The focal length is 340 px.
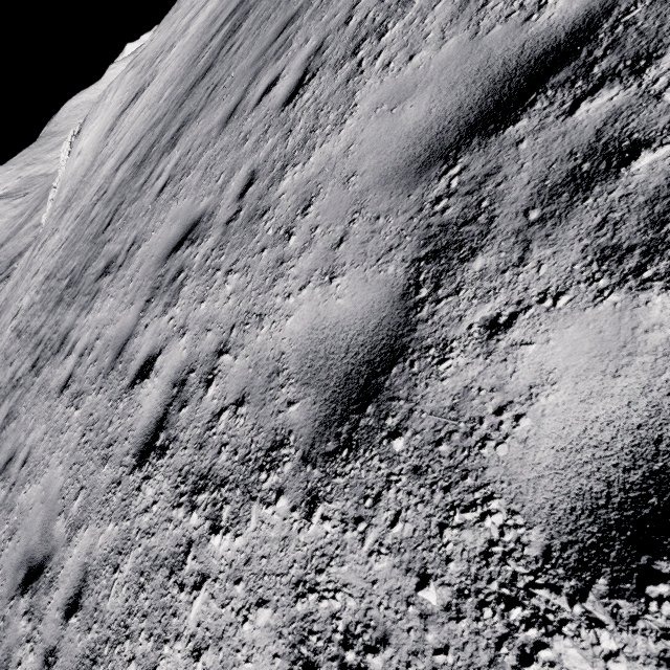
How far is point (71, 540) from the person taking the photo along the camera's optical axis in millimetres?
3229

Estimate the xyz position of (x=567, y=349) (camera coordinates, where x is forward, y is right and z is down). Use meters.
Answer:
(1.16, 0.81, 0.05)

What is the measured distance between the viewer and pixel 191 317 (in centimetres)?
338

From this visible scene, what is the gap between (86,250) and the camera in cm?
1034

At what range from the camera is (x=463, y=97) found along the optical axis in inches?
79.0

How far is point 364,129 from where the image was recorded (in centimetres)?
260

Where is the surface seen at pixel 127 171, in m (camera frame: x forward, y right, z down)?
(11.73, -7.27, -5.74)

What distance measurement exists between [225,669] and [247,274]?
8.25ft

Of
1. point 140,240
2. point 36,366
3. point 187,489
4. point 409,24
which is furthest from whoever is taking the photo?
point 36,366

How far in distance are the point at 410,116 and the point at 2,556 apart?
6982 mm

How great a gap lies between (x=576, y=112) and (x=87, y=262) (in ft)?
36.9

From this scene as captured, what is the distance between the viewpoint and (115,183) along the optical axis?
12375 mm

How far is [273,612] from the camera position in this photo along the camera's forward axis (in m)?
1.52

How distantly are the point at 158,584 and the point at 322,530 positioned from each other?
1.41 meters

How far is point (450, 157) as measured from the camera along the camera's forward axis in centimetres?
188

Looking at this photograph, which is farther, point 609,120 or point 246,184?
point 246,184

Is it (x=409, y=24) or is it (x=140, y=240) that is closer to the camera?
(x=409, y=24)

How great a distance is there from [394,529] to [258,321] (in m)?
1.70

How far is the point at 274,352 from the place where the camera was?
2252mm

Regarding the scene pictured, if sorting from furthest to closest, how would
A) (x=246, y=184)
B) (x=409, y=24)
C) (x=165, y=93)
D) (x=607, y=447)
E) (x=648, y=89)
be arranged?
(x=165, y=93) → (x=246, y=184) → (x=409, y=24) → (x=648, y=89) → (x=607, y=447)

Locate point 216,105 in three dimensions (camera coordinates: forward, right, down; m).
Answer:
(6.72, -2.38, -4.61)

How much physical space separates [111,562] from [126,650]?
2.29ft

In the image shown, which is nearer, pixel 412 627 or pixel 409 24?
pixel 412 627
